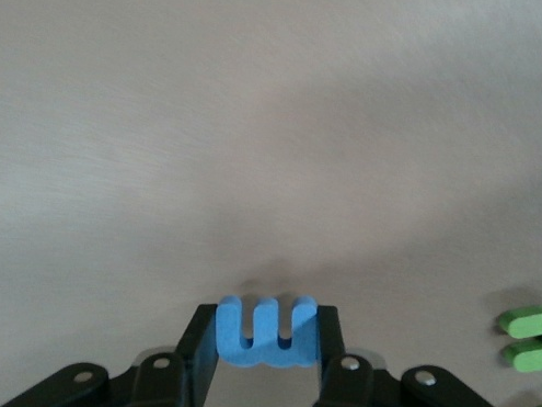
the surface at (44, 268) depth estimate (inches): 7.1
d(the surface at (44, 268), the small blue letter at (266, 331)) (inches): 3.9
measured distance the surface at (255, 374) to the surface at (234, 234) (inches): 2.4
the small blue letter at (266, 331) range from camera (inches): 6.0
range to the surface at (215, 117) (inches): 6.5
the surface at (217, 83) → the surface at (215, 117) length (inches): 0.5
